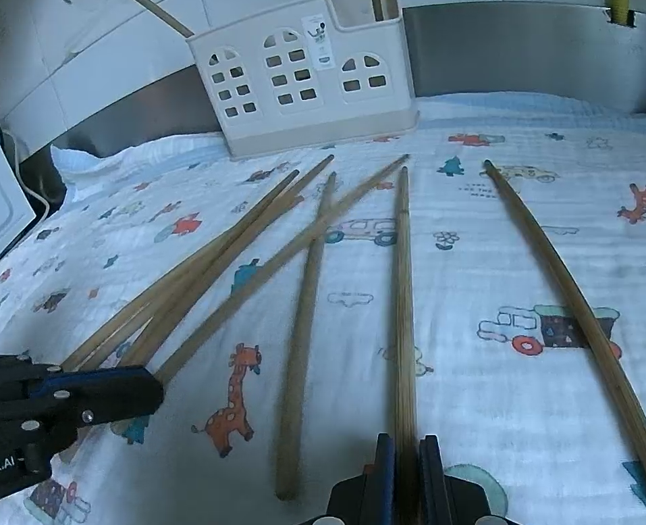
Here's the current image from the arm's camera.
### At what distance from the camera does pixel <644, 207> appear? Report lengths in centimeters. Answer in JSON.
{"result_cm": 18.6}

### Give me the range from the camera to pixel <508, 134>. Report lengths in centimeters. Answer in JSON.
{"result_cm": 30.7}

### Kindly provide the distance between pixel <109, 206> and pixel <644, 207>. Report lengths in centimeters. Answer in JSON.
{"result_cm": 52.7}

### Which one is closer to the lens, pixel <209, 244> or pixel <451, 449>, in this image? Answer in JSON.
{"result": "pixel <451, 449>"}

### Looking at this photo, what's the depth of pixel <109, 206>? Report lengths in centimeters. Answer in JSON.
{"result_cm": 46.6}

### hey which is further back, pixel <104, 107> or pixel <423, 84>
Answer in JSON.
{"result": "pixel <104, 107>"}

